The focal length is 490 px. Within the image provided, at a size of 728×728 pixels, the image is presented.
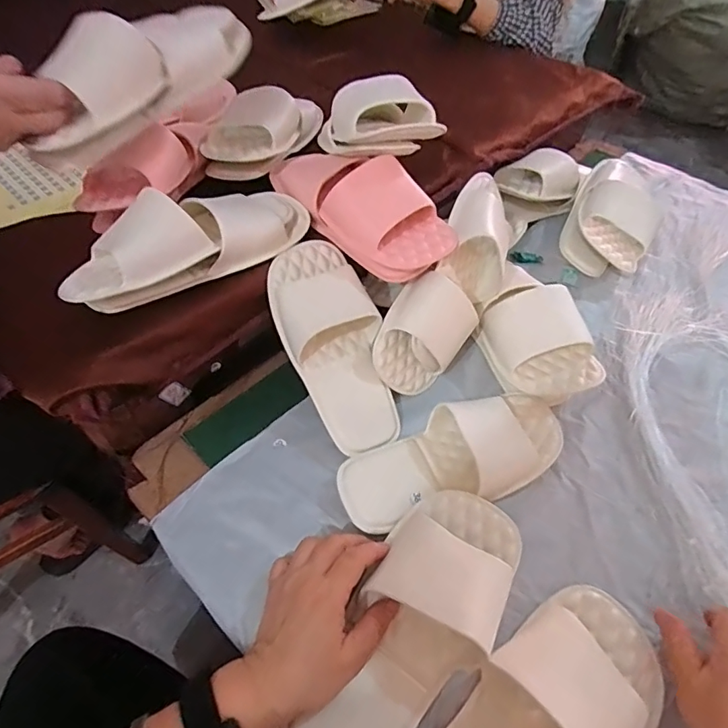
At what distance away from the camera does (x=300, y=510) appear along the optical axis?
44.8 centimetres

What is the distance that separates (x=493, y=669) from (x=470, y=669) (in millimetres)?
17

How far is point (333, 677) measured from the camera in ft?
1.082

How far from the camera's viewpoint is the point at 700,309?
0.617m

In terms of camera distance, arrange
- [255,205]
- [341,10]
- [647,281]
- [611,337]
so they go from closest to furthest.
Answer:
[255,205]
[611,337]
[647,281]
[341,10]

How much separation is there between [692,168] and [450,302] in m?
2.411

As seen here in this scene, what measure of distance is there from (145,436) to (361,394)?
22.4 centimetres

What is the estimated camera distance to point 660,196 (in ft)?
2.620

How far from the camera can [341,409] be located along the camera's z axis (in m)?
0.483

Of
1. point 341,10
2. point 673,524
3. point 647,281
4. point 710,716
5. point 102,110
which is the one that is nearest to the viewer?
point 710,716

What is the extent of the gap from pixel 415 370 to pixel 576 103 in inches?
22.95

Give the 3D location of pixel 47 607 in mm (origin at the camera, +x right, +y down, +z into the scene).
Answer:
(-655, 503, 997)

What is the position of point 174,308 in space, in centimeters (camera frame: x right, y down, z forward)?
(-17.9, -5.3, 45.8)

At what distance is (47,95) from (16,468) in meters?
0.515

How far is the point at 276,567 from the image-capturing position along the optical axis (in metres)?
0.394

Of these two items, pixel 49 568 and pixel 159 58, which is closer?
pixel 159 58

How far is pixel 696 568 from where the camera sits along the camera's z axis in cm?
41.4

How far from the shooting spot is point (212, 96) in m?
0.679

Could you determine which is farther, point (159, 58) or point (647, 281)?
point (647, 281)

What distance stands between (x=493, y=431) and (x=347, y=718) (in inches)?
10.15

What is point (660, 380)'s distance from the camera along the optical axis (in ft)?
1.818

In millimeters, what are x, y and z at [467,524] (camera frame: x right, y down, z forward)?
(89, 138, 418)

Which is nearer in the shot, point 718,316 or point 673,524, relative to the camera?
point 673,524
